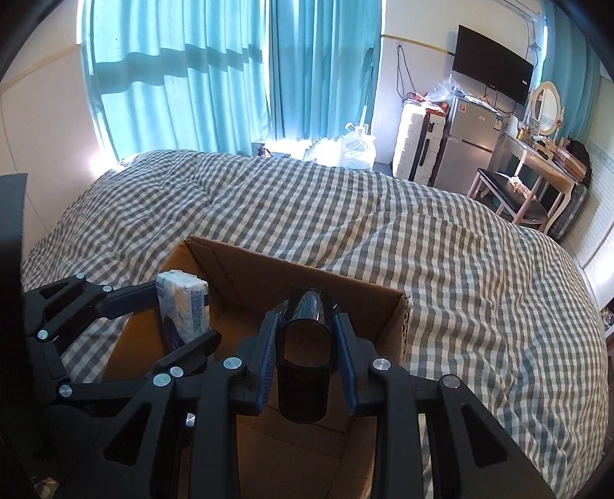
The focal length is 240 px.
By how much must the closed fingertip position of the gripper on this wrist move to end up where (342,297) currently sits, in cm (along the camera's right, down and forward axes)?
(2.5, -0.8, 4.0)

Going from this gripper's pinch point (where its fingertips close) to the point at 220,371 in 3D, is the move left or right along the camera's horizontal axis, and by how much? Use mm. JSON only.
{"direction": "left", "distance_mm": 30}

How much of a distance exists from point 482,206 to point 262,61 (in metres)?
2.005

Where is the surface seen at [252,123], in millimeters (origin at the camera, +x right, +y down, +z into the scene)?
(-445, -1096, 1677)

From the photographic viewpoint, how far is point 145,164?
0.468m

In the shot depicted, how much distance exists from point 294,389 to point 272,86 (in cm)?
222.0

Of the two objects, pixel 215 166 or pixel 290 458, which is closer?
pixel 290 458

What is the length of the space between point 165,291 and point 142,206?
313 mm

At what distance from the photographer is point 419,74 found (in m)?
1.269

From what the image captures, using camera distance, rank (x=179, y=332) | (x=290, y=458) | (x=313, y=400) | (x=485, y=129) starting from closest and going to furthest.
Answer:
1. (x=313, y=400)
2. (x=179, y=332)
3. (x=290, y=458)
4. (x=485, y=129)

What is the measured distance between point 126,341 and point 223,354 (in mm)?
114

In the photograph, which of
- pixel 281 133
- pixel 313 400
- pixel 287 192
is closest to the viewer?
pixel 313 400

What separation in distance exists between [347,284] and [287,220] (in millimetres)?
216

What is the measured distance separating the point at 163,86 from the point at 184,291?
118.1 centimetres

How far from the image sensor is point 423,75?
4.144 feet

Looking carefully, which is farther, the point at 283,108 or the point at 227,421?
the point at 283,108

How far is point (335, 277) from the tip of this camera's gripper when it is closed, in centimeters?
4.1

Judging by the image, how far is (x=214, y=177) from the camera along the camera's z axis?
17.38 inches

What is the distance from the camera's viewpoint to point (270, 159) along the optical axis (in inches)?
19.30

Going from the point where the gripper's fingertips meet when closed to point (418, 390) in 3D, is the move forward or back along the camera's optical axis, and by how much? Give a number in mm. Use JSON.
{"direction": "back", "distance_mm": 66}

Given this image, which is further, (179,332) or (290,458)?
(290,458)

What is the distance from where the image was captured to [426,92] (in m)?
1.356

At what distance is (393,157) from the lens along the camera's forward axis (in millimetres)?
1873

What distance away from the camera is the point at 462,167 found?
1.383 metres

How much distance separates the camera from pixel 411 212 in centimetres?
34.3

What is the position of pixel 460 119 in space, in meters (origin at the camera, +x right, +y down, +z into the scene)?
(1.040, -0.942, 1.148)

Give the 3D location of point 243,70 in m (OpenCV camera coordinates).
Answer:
(-0.444, -1.319, 1.229)
